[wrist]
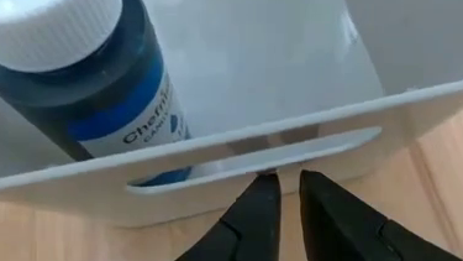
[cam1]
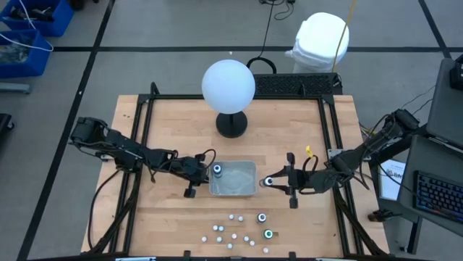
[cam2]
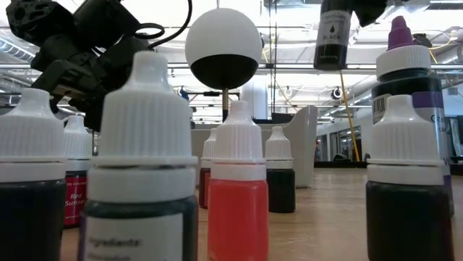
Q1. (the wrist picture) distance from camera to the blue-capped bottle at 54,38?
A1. 7.4 centimetres

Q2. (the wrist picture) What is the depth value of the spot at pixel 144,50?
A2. 8.6 centimetres

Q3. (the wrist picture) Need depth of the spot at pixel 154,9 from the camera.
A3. 18.3 centimetres

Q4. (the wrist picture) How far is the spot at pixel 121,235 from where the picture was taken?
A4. 14.5 centimetres

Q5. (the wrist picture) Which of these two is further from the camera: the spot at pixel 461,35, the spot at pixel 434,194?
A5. the spot at pixel 434,194

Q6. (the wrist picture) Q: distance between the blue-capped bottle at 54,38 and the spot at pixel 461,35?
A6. 9.8 centimetres

